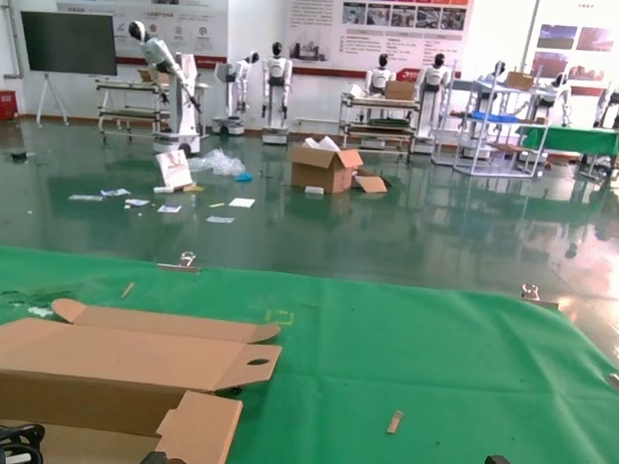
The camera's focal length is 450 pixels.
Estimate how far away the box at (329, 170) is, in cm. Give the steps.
Physical span ≈ 57.3 cm
Opposite edges: (292, 167), (353, 172)
Span in the image = sqrt((353 - 292)^2 + (172 - 167)^2) = 61 px
Distance = focal length * physical span / span in the image = 450 * 57.3 / 61 = 422.7 cm
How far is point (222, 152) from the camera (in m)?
5.214
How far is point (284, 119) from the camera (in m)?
5.768
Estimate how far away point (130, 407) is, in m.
0.404
